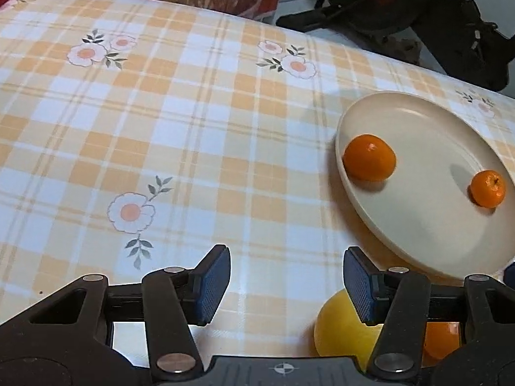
gripper aperture needed for the small orange fruit at 367,158?
[A] 22mm
[B] 42mm
B
Tell me how far it is between the cream plate at 422,214 and the small orange fruit at 367,158.
[A] 70mm
[B] 20mm
[C] 31mm
[D] 46mm
A
